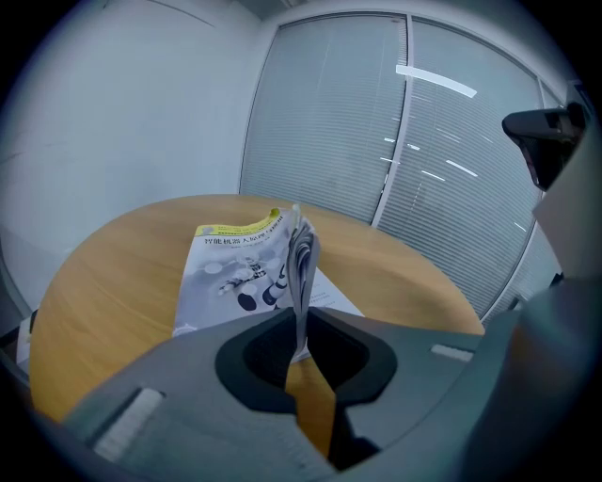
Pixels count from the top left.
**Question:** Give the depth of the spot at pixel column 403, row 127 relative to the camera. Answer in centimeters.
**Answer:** Approx. 52.3 cm.

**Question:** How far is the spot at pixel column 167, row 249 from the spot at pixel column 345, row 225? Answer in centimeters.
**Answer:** Approx. 57.1 cm.

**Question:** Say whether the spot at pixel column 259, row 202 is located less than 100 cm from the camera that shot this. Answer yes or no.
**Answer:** Yes.

